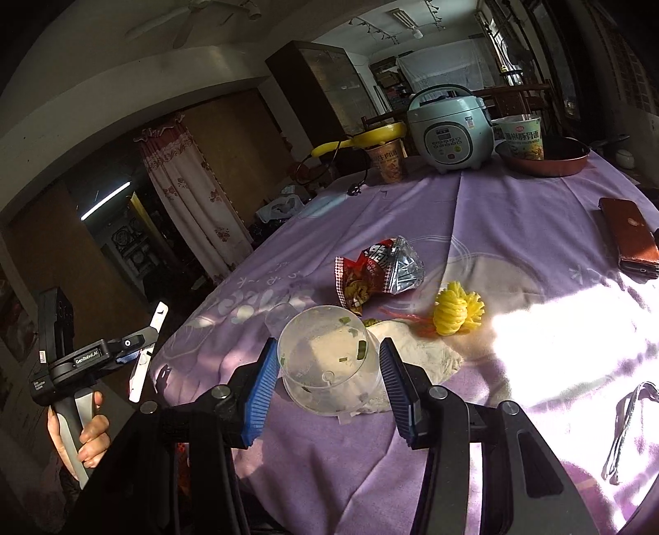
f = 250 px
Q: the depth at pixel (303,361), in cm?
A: 13.2 centimeters.
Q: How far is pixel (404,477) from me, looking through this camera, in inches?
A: 5.1 inches.
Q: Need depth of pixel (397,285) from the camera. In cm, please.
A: 26.3 centimeters.
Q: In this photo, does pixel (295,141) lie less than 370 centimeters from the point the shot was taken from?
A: Yes.
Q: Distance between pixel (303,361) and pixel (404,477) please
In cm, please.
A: 11.2 centimeters.
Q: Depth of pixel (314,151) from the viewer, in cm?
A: 67.6 centimeters.
